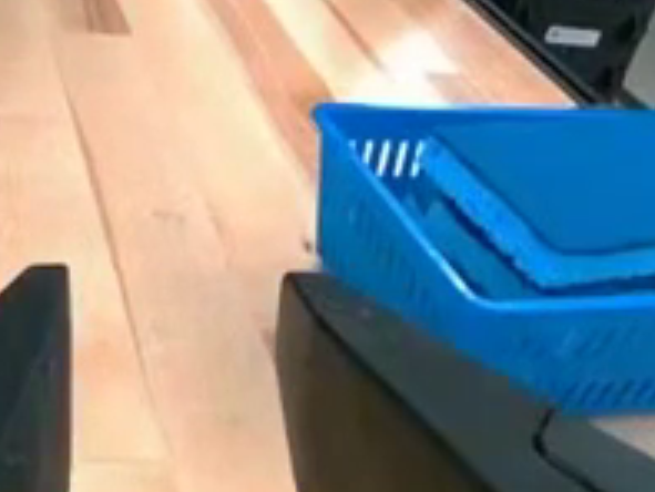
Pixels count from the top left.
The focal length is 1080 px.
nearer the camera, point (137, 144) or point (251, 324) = point (251, 324)
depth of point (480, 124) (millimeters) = 379
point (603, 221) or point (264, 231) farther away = point (264, 231)
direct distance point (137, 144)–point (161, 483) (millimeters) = 185
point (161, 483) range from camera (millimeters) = 300
